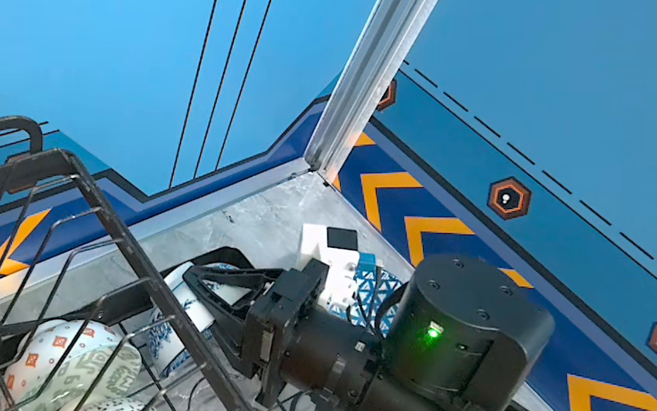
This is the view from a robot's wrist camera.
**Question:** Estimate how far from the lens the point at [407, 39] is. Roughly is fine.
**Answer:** Around 0.70m.

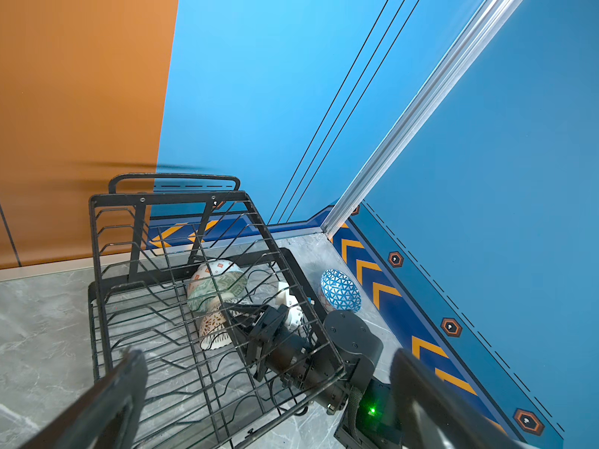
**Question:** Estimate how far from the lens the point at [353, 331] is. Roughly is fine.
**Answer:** Around 0.31m.

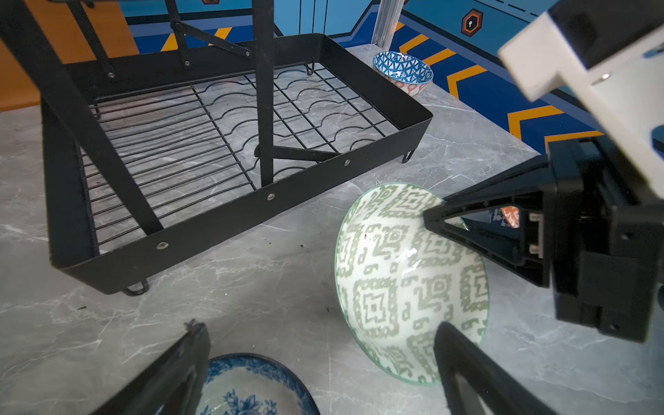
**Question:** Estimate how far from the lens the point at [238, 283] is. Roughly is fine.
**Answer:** Around 0.23m.

